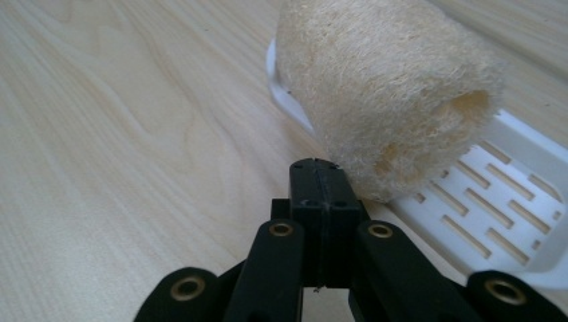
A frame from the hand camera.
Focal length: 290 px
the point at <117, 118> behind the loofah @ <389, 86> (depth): 7cm
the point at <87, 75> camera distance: 17cm
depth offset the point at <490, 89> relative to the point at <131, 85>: -8cm
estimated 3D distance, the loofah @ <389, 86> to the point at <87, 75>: 17cm
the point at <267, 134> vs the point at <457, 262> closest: the point at <457, 262>
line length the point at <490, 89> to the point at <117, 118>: 17cm
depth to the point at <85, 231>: 13cm
